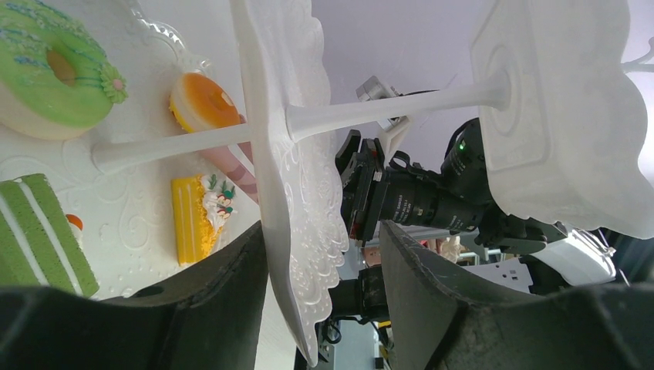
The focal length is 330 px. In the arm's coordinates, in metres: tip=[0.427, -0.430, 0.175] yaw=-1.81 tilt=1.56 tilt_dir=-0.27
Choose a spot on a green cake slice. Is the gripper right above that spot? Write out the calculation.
Green cake slice: at (42, 256)
Where the gripper would land: (73, 271)
Error right in the image ≈ -0.034 m
Error up in the image ≈ -0.011 m, after correcting for the viewing angle (in raw pixels, the point is above the landing spot)
Image right, in the arm's axes = (cos(yaw), sin(yaw)) = (cos(-1.81), sin(-1.81)) = (-0.237, -0.972)
Image up, in the arm's axes = (-sin(yaw), cos(yaw)) = (0.972, -0.237)
Move = error right × image right + error up × image up = -0.034 × (-0.237, -0.972) + (-0.011) × (0.972, -0.237) = (-0.003, 0.036) m
New position = tip + move = (0.427, -0.430) + (-0.003, 0.036) = (0.424, -0.394) m
Length of the move = √((-0.003)² + 0.036²) = 0.036 m
Lined up (within 0.02 m)? 0.036 ≥ 0.02, so no
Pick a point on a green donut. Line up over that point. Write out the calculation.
Green donut: at (46, 38)
Where the gripper would land: (73, 271)
Error right in the image ≈ -0.087 m
Error up in the image ≈ 0.084 m
Image right, in the arm's axes = (cos(yaw), sin(yaw)) = (cos(-1.81), sin(-1.81)) = (-0.237, -0.972)
Image up, in the arm's axes = (-sin(yaw), cos(yaw)) = (0.972, -0.237)
Move = error right × image right + error up × image up = -0.087 × (-0.237, -0.972) + 0.084 × (0.972, -0.237) = (0.102, 0.065) m
New position = tip + move = (0.427, -0.430) + (0.102, 0.065) = (0.529, -0.365) m
Length of the move = √(0.102² + 0.065²) = 0.121 m
Lined up before moving (within 0.02 m)? 0.121 ≥ 0.02, so no
